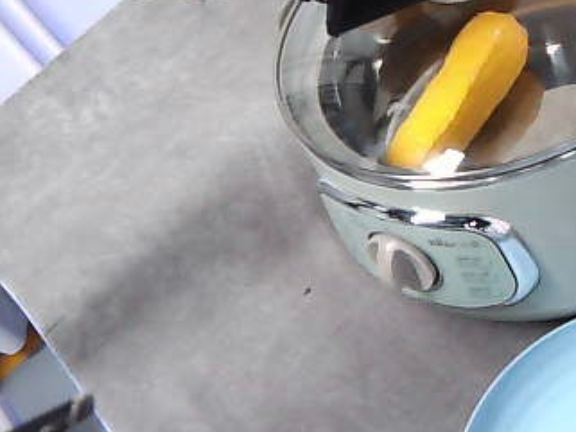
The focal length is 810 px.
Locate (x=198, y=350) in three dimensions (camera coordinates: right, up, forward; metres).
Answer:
(-0.059, -0.089, 0.542)

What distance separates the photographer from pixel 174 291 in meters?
0.587

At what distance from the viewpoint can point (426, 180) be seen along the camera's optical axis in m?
0.352

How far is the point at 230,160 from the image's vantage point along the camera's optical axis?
25.59 inches

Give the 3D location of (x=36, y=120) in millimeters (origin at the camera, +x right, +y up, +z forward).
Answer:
(-237, 90, 819)

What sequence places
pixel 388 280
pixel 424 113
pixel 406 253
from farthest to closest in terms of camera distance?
pixel 424 113 > pixel 388 280 > pixel 406 253

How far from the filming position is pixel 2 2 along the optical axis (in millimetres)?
1468

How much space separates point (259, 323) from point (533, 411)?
20.0cm

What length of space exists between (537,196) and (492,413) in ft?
0.401

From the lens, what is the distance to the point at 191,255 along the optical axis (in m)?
0.602

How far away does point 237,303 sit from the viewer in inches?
21.69

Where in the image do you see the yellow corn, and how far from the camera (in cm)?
[458,90], 45.6 cm

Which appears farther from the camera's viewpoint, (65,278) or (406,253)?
(65,278)

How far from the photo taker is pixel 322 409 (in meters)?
0.466

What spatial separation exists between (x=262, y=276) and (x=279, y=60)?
0.160m

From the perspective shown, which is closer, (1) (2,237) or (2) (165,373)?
(2) (165,373)

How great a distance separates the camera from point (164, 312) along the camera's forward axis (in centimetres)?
57.9

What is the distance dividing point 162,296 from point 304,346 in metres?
0.134
